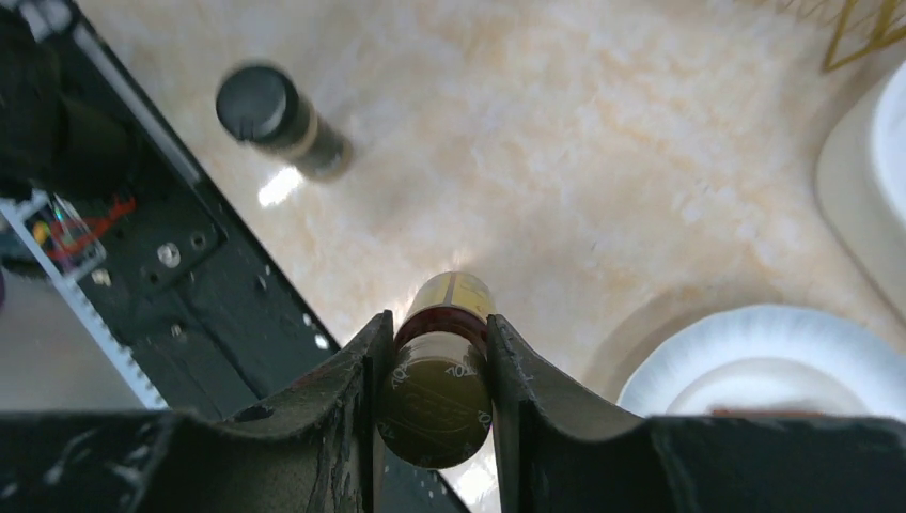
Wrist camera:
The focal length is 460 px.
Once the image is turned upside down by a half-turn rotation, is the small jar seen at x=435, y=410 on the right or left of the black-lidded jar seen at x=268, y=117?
Left.

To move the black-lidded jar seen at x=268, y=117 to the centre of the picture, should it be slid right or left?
Right.

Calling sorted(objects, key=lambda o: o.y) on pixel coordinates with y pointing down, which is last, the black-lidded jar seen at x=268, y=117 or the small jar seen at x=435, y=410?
The small jar.

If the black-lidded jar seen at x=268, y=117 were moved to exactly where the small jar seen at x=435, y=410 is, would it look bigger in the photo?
Yes.

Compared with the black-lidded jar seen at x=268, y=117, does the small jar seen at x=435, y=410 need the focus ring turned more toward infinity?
No.

